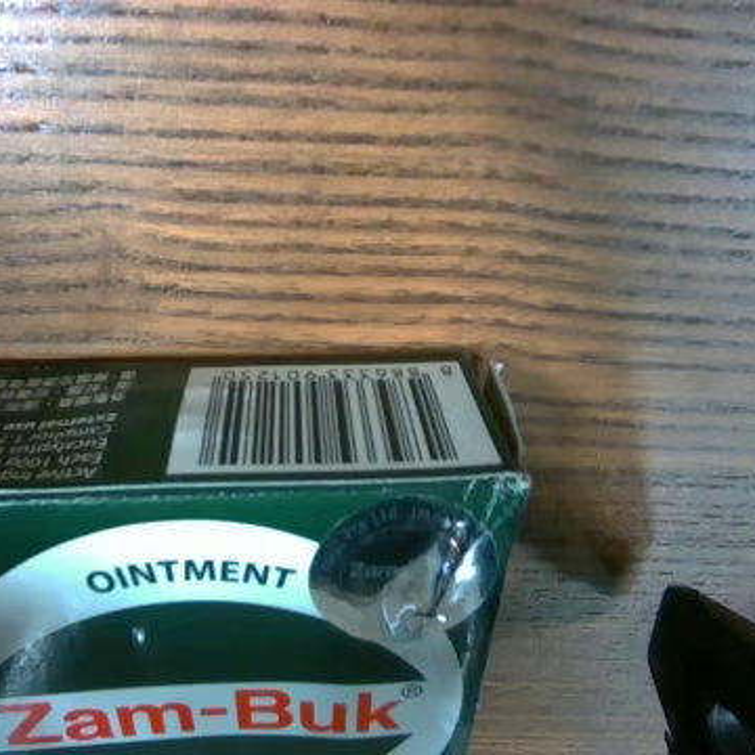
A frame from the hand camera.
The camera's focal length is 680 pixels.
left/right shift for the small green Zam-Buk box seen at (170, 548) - left by 14 mm
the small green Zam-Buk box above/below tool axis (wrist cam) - up by 31 mm
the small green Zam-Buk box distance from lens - 62 mm
